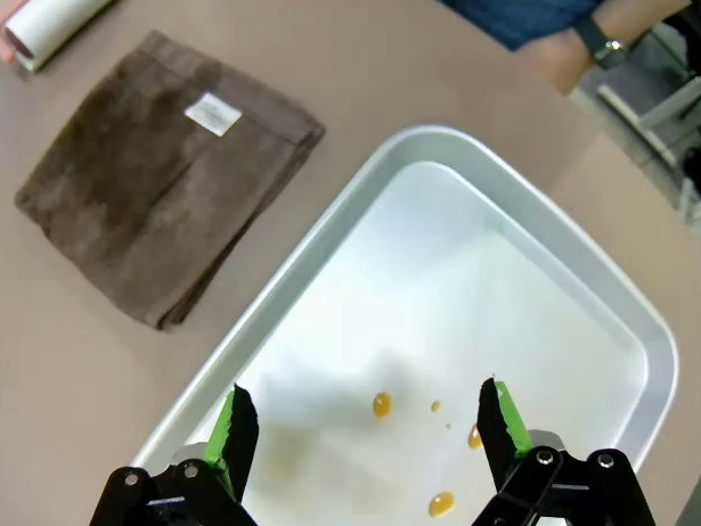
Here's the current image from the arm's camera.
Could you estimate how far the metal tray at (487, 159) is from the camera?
10.1 inches.
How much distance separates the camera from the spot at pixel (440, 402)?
9.6 inches.
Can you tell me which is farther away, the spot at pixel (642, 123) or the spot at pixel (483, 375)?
The spot at pixel (642, 123).
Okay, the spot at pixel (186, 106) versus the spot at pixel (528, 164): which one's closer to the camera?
The spot at pixel (186, 106).
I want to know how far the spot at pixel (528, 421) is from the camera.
9.8 inches.
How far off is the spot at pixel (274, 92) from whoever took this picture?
10.3 inches.
